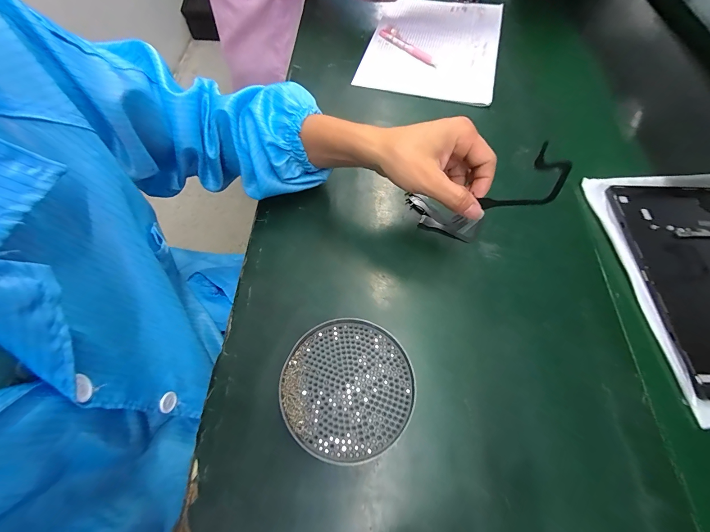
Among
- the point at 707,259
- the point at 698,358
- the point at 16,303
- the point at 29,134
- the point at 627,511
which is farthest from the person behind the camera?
the point at 707,259

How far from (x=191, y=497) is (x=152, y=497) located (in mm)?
111

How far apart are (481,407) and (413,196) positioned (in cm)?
23.2

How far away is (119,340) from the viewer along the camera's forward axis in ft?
0.83

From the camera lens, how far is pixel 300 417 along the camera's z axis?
25.3 centimetres

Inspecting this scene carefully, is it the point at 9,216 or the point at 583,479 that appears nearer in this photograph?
the point at 9,216

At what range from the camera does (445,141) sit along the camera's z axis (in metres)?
0.25

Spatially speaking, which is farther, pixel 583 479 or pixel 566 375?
pixel 566 375

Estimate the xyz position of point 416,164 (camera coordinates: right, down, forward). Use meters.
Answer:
(0.050, -0.083, 0.250)

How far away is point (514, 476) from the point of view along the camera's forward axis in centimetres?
24.3

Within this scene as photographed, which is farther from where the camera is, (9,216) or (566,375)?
(566,375)

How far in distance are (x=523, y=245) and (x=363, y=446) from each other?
0.876ft

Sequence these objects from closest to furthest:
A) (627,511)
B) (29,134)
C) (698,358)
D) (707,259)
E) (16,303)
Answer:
1. (16,303)
2. (29,134)
3. (627,511)
4. (698,358)
5. (707,259)

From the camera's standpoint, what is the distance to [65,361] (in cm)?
18.3

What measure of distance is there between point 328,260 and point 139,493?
0.944 feet

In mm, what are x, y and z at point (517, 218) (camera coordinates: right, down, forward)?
(194, -57, 365)

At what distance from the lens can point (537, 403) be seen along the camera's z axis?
26.4 centimetres

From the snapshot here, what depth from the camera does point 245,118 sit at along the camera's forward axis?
0.29m

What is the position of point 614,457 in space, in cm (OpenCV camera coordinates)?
(21.2, 15.6, 24.9)

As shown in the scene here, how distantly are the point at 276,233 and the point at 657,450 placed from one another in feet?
1.32

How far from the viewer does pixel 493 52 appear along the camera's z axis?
50.8 centimetres

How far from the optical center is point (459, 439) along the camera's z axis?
256 millimetres

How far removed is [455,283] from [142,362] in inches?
12.04
